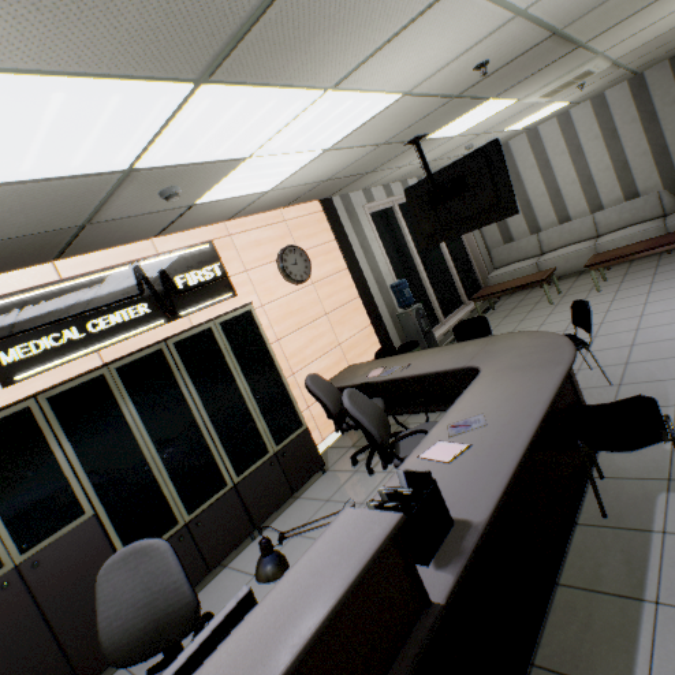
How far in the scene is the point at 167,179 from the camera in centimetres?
328

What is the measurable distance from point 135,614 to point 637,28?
6.73 m

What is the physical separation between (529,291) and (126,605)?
30.4 ft

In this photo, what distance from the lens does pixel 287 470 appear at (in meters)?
4.98

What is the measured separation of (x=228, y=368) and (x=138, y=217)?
1.71 meters

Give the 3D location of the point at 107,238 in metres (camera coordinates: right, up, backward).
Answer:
(-2.16, 0.95, -4.19)

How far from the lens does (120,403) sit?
396cm

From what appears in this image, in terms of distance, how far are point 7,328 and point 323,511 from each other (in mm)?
3315

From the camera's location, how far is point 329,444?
6153mm

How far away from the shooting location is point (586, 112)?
8267mm

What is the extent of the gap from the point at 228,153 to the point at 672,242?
6789 mm

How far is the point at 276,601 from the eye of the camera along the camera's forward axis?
5.29 feet

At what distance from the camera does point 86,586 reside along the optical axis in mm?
3596

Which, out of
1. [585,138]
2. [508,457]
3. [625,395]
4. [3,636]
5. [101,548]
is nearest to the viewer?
[508,457]

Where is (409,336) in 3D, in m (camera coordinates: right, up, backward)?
(1.26, 0.03, -7.55)

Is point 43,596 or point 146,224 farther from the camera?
point 146,224

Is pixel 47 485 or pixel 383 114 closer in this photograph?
pixel 47 485

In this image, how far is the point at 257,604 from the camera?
165 cm

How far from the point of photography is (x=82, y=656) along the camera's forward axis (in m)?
3.51

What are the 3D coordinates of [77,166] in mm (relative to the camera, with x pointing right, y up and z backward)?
(-1466, 977, -2494)

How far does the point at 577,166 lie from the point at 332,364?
690 centimetres

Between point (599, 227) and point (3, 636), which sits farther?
point (599, 227)

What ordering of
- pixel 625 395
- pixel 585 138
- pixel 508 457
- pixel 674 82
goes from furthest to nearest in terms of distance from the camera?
pixel 585 138, pixel 674 82, pixel 625 395, pixel 508 457
